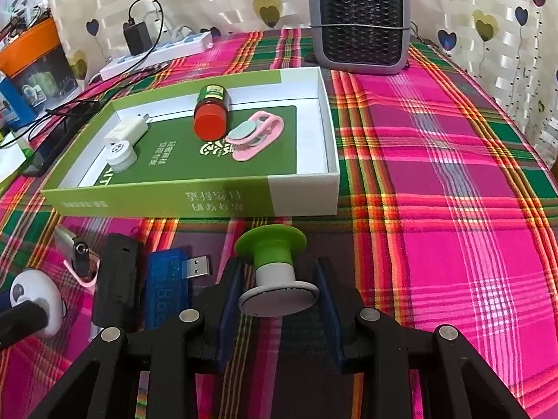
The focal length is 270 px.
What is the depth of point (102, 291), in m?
0.11
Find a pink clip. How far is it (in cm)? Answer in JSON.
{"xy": [254, 135], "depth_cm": 19.0}
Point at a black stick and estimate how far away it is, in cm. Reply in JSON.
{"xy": [116, 280], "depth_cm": 11.8}
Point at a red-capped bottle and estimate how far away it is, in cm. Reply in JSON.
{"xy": [211, 111], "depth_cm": 20.2}
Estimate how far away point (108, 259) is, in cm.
12.5
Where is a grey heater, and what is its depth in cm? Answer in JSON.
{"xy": [360, 25], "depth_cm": 23.5}
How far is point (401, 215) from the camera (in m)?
0.15
